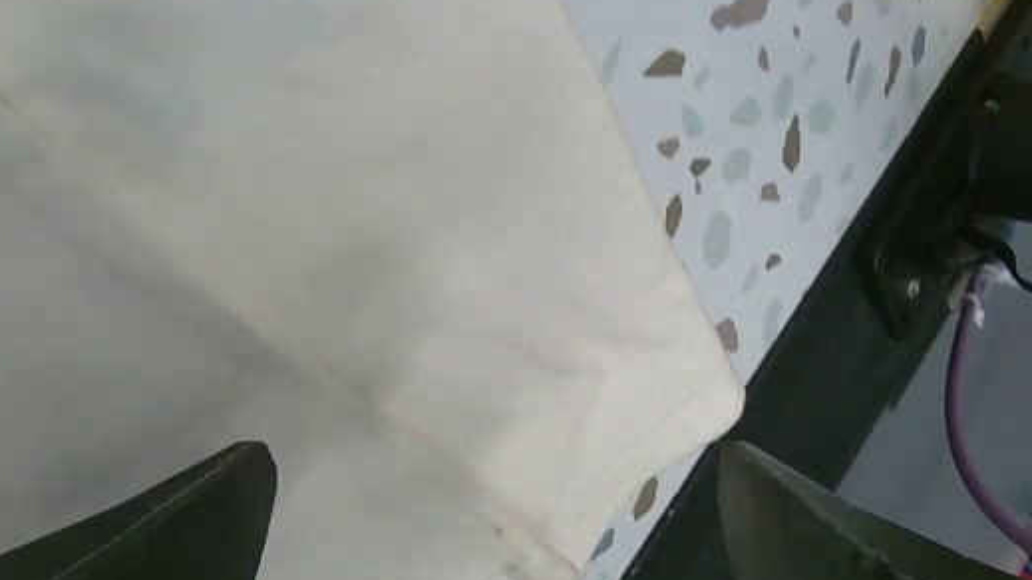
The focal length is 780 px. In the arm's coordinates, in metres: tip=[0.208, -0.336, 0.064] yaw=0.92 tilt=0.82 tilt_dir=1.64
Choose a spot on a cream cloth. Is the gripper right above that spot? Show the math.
Cream cloth: at (259, 157)
Spot straight below the gripper: (360, 370)
Offset right in the picture ≈ -0.019 m
Offset up in the picture ≈ 0.052 m
Picture right, in the arm's axes = (cos(yaw), sin(yaw)) = (cos(0.92), sin(0.92)) = (0.606, 0.796)
Picture up, in the arm's axes = (-sin(yaw), cos(yaw)) = (-0.796, 0.606)
Move = offset right * picture right + offset up * picture up = -0.019 * (0.606, 0.796) + 0.052 * (-0.796, 0.606) = (-0.053, 0.016) m
New position = tip + move = (0.208, -0.336) + (-0.053, 0.016) = (0.155, -0.320) m
Distance to move = sqrt((-0.053)^2 + 0.016^2) = 0.055 m
Lined up (within 0.02 m)? 0.055 >= 0.02, so no
